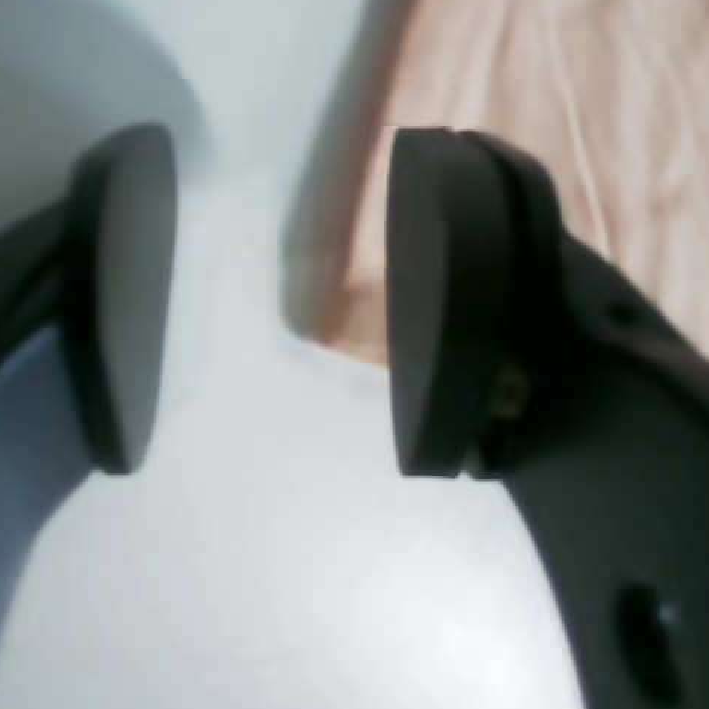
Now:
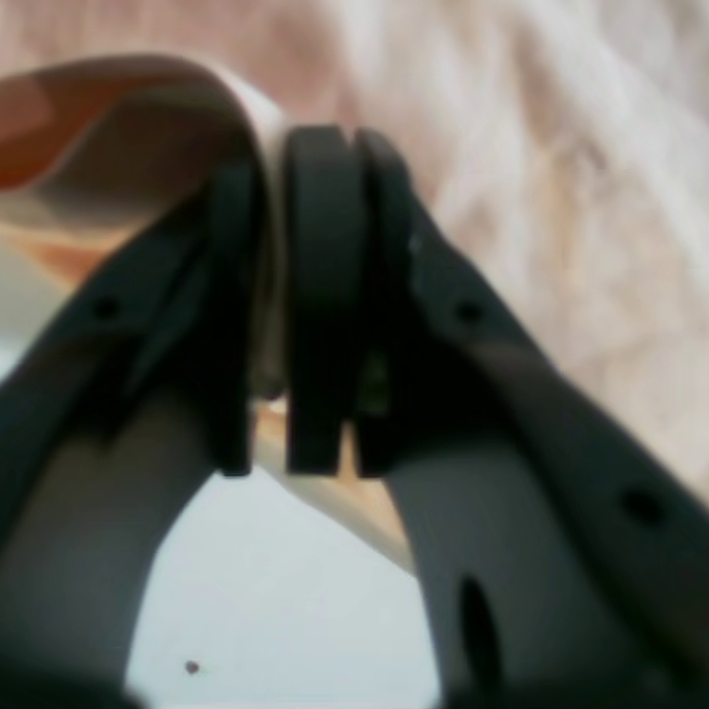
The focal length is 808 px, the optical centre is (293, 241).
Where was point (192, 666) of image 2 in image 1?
out of view
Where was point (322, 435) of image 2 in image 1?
on the gripper
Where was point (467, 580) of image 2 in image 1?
on the gripper
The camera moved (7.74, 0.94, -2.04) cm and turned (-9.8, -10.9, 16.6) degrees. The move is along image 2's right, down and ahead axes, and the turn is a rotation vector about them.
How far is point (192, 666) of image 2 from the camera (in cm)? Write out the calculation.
In image 1: out of view, so can't triangulate
Depth ≈ 15.0 cm
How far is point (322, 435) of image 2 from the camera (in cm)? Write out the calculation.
In image 1: it moves with the camera, so can't triangulate
Depth ≈ 9.6 cm
